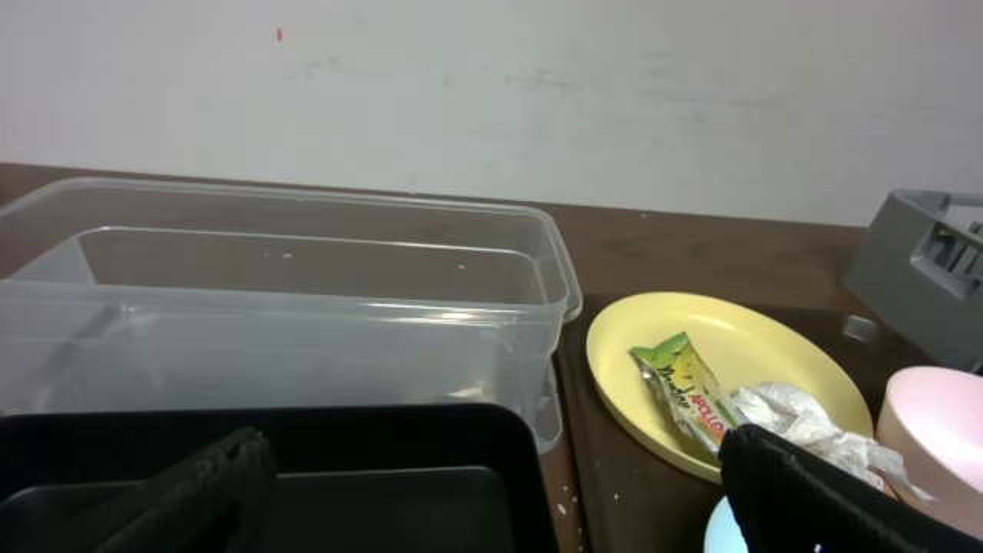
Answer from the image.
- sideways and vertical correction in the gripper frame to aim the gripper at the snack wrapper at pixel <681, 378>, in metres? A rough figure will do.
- right: 0.12 metres / down: 0.13 metres
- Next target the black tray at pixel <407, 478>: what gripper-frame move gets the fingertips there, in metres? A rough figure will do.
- left: 0.05 metres / down: 0.14 metres / forward: 0.12 metres
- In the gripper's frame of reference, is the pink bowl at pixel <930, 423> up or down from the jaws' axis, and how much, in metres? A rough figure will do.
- down: 0.15 metres
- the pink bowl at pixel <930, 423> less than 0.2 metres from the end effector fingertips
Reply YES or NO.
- NO
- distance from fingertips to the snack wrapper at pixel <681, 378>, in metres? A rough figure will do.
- approx. 0.27 metres
